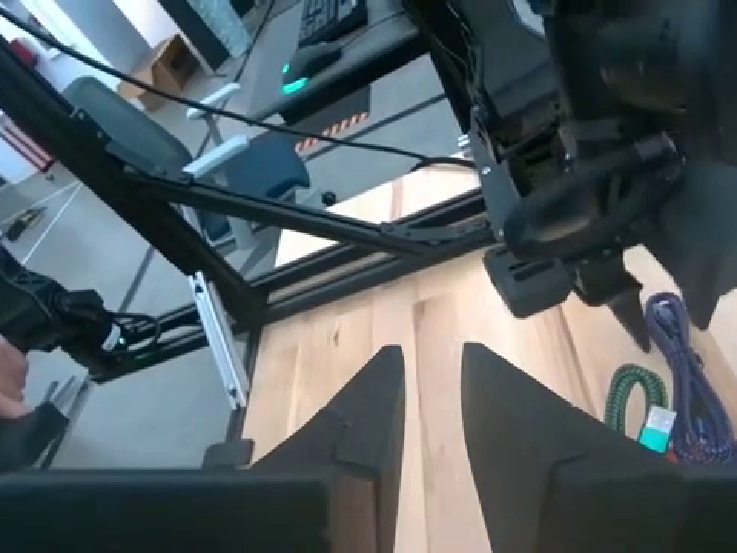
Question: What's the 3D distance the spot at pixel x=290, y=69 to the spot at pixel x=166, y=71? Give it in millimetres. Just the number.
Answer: 4741

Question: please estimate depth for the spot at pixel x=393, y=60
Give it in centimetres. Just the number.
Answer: 87.1

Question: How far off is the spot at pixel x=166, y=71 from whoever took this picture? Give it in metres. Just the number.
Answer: 4.977

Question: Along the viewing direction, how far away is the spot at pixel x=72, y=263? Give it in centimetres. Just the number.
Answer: 361.1

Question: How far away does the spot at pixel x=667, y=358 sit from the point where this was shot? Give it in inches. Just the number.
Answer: 12.6

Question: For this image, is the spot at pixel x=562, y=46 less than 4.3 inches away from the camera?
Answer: no

